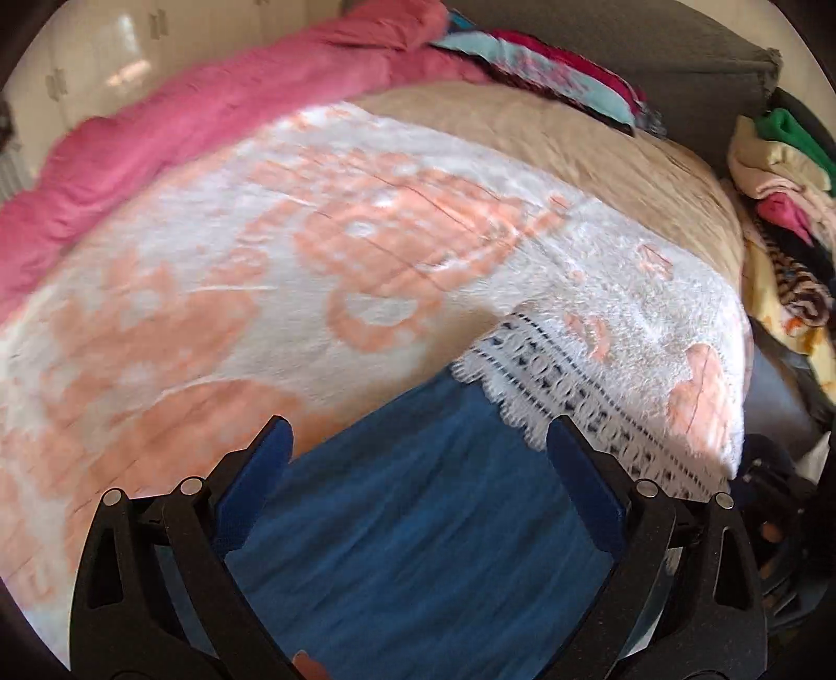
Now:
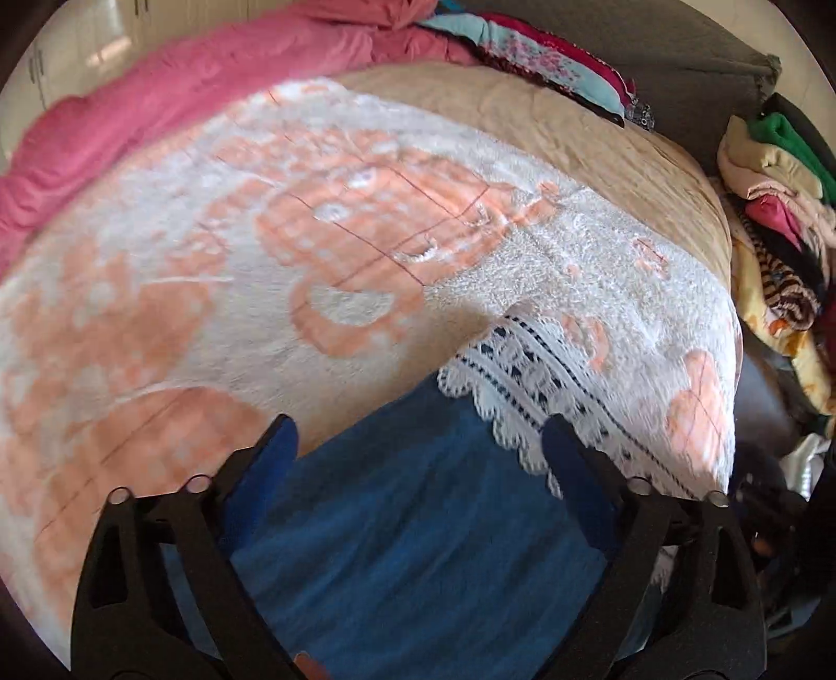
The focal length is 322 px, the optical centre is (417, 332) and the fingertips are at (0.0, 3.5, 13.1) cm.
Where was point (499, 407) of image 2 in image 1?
[506, 391]
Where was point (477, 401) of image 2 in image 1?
[487, 387]
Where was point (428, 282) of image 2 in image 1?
[447, 288]
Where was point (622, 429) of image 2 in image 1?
[621, 412]
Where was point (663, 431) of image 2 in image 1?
[663, 417]
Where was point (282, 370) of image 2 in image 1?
[320, 364]
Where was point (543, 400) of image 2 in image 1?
[546, 386]
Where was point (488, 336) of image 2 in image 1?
[497, 330]
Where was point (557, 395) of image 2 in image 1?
[559, 380]
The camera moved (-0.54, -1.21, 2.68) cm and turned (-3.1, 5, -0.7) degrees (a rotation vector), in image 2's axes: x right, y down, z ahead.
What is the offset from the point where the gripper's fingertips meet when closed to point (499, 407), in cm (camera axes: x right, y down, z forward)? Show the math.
Same point in image 1: (506, 391)
Lens distortion: small
Corrected for the turn = (506, 391) rotated by (3.1, -5, 0.7) degrees = (475, 373)
Parallax in y = 373 - 407 = -34 px
Pixels from centre = 373 - 332 = 41 px
Depth = (focal length * move down - pixels from centre * move ahead) / parallax = (322 * (-1.21) - 41 * 2.68) / (-34) = (-389.62 - 109.88) / (-34) = -499.5 / (-34) = 14.7 cm
Right of the camera: about 3.9 cm
Down from the camera: about 3.6 cm
From the fingertips = (right, down, depth) - fingertips = (3.9, 3.6, 14.7) - (0.0, 3.5, 13.1) = (3.9, 0.1, 1.6) cm
Between the fingers? no
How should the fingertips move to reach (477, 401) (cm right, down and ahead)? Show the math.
Same point in image 1: (487, 387)
Lens distortion: small
Corrected for the turn = (487, 387) rotated by (3.1, -5, 0.7) degrees = (457, 369)
Parallax in y = 369 - 401 = -32 px
Pixels from centre = 369 - 332 = 37 px
Depth = (focal length * move down - pixels from centre * move ahead) / parallax = (322 * (-1.21) - 37 * 2.68) / (-32) = (-389.62 - 99.16) / (-32) = -488.78 / (-32) = 15.3 cm
Right of the camera = (x - centre x) * depth / focal length = (477 - 417) * 15.3 / 322 = 2.9 cm
Down from the camera = (y - centre y) * depth / focal length = (401 - 332) * 15.3 / 322 = 3.3 cm
From the fingertips = (right, down, depth) - fingertips = (2.9, 3.3, 15.3) - (0.0, 3.5, 13.1) = (2.9, -0.2, 2.2) cm
Between the fingers? no
